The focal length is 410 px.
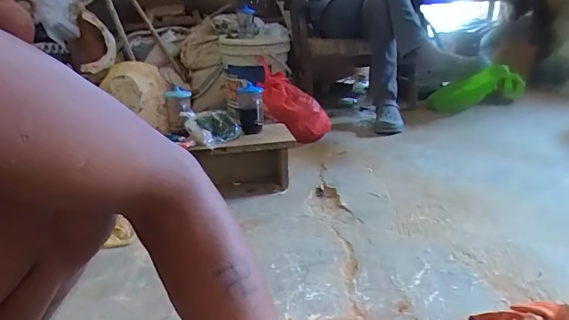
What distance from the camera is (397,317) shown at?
69.5 centimetres

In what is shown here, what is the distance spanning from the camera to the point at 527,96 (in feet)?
5.826

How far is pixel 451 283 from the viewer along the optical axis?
2.510 feet

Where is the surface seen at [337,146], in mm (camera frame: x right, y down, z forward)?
(187, -49, 1466)

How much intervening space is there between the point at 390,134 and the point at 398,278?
0.874 meters

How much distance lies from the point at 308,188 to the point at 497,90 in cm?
103.0

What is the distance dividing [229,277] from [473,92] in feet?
5.333

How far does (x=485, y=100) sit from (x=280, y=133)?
1.021 metres

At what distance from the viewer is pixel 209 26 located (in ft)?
7.067

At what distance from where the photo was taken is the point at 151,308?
2.483 feet

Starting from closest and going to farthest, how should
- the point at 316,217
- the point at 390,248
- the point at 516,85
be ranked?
the point at 390,248, the point at 316,217, the point at 516,85

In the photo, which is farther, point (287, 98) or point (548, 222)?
point (287, 98)

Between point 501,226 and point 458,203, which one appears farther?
point 458,203

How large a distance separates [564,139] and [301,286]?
1.091m

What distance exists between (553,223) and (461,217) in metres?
0.191

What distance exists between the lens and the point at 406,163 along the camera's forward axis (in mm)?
1299

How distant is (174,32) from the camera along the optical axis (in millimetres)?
2076

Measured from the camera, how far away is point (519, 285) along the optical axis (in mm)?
740

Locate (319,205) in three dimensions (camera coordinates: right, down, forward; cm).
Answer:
(9.5, 12.2, 111.8)

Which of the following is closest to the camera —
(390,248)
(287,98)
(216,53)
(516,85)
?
(390,248)

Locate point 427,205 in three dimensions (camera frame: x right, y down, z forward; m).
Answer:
(0.370, 0.116, 1.064)

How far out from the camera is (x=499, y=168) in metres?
1.228

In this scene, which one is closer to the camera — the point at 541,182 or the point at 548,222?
the point at 548,222
